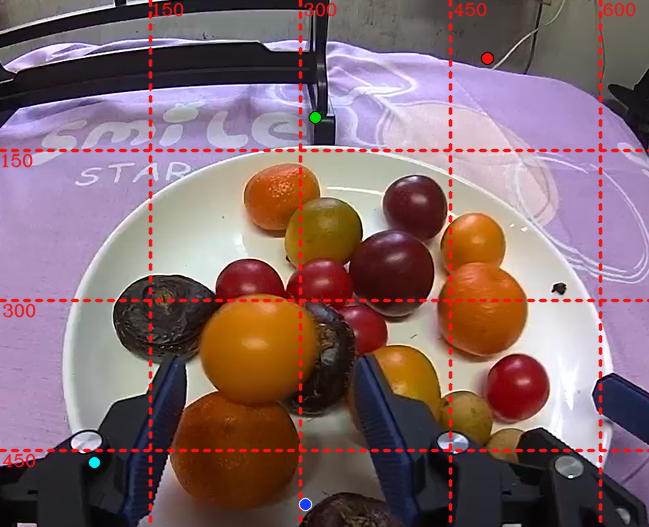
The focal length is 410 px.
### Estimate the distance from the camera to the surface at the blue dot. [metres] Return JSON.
{"estimate_m": 0.137}

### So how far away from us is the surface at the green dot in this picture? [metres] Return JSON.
{"estimate_m": 0.308}

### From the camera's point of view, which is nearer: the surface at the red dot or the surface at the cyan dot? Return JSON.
{"estimate": "surface at the cyan dot"}

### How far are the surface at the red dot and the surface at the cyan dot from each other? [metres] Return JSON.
{"estimate_m": 1.149}

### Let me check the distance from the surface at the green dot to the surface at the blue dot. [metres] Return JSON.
{"estimate_m": 0.268}

